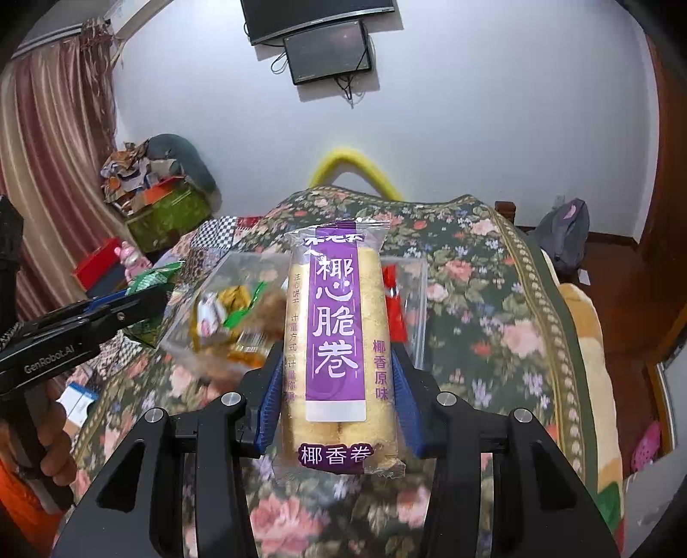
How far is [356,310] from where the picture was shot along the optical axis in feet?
0.35

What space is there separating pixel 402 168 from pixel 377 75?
0.51 meters

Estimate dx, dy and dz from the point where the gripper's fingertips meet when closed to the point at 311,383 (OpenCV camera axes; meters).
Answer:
(-0.010, -0.001, -0.037)

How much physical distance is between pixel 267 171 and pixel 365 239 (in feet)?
4.99

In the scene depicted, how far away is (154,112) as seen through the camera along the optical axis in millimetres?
1230

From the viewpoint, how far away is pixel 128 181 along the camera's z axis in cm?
126.1

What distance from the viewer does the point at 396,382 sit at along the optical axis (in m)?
0.10

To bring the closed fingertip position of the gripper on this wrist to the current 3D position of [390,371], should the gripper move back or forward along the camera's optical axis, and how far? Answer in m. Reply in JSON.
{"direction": "back", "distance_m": 0.032}

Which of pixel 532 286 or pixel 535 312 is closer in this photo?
pixel 535 312

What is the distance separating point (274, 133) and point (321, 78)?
1.387ft

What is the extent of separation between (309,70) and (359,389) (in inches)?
53.51

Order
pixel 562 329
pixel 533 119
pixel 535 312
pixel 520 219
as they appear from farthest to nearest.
pixel 520 219, pixel 533 119, pixel 535 312, pixel 562 329

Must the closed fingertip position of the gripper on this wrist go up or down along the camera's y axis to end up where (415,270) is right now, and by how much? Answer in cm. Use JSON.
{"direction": "up", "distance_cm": 5.2}

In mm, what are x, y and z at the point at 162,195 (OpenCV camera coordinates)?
(-1029, -533, 1265)

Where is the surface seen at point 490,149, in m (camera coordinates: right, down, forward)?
(0.784, -0.691, 1.055)

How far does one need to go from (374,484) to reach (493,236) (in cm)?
42.8

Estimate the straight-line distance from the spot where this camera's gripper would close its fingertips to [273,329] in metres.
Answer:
0.10

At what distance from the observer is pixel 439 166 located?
3.943 feet

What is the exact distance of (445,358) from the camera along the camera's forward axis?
0.825 ft

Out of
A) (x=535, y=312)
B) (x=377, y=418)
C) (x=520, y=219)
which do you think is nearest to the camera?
(x=377, y=418)

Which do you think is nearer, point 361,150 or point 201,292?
point 201,292

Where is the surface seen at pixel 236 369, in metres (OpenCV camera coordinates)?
(-0.083, 0.070, 0.203)

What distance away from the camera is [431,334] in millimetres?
279

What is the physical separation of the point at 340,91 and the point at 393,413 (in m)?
1.39

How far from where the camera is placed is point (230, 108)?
1.19 meters

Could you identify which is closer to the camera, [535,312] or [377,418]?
[377,418]

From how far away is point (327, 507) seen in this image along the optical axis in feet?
0.52
